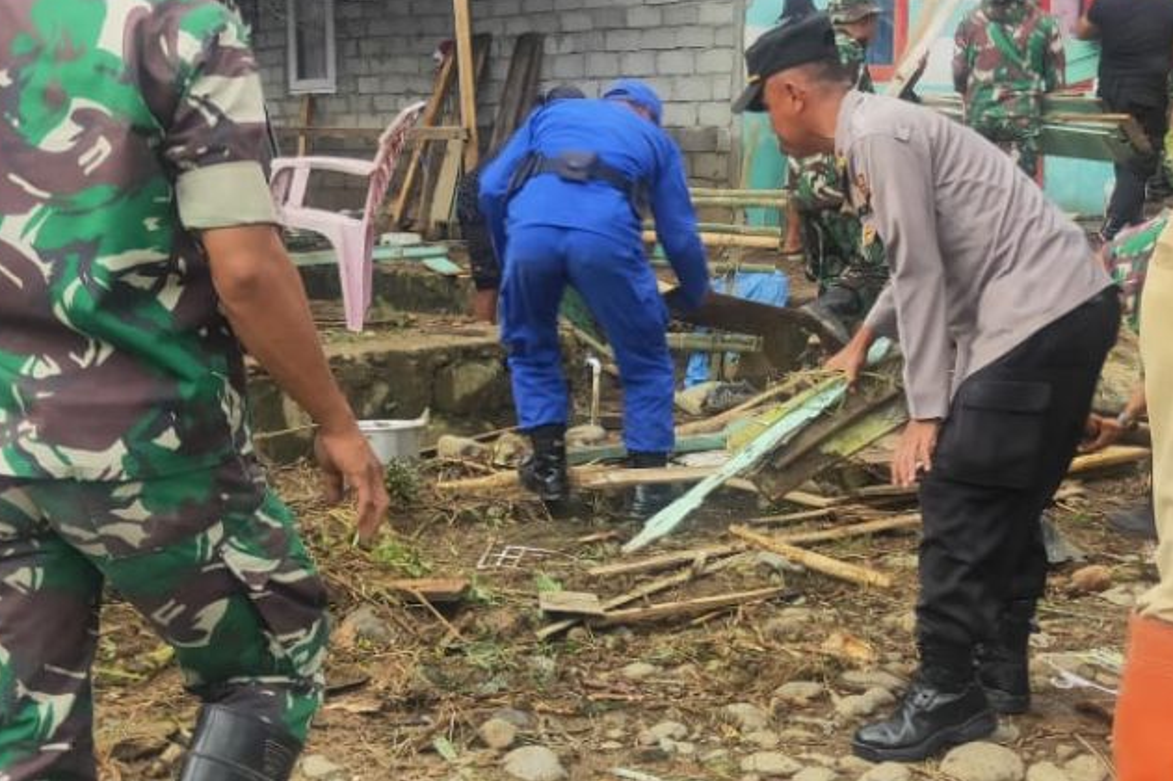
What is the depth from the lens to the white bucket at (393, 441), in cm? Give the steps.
Opposite edges: (359, 429), (428, 429)
Physical size across the view ≈ 26.5 cm
Size in pixels = 428 − 359 = 69 px
Focal length ≈ 1500 px
Depth = focal length × physical size / size in pixels = 1500 × 26.5 / 69 = 576.1 cm
